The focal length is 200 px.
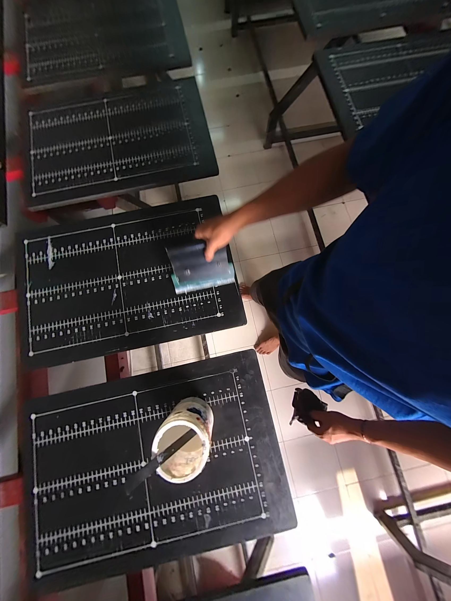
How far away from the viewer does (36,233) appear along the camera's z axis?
1.881 feet

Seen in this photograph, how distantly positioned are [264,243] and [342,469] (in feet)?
5.38

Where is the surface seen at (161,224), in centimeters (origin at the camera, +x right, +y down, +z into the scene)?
(-18.7, -22.3, 57.6)

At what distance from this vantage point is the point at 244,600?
422 millimetres

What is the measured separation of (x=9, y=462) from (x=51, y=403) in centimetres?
19.9

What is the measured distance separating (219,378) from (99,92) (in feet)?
3.66

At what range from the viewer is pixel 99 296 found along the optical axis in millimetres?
542

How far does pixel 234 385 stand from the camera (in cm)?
49.7

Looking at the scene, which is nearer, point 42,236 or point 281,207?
point 281,207

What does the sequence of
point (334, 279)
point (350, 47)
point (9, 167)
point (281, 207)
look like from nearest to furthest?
point (334, 279)
point (281, 207)
point (9, 167)
point (350, 47)

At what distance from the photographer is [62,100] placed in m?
0.75

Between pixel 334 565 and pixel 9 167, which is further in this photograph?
pixel 334 565

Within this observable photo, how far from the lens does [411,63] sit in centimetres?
70.6

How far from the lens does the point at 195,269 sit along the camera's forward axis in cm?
50.7

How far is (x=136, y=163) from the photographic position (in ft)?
2.07

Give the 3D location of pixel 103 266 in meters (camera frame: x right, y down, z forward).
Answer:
(-0.346, -0.098, 0.557)

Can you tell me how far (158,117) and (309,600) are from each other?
54.27 inches

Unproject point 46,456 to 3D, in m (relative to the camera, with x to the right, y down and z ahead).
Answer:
(-0.424, 0.371, 0.465)

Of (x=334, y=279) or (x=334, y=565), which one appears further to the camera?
(x=334, y=565)

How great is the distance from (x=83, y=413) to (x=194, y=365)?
295mm

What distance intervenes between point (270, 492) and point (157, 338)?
44.5 cm

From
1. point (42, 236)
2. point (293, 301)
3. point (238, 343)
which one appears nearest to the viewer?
point (293, 301)

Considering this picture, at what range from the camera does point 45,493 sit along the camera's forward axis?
1.487 feet
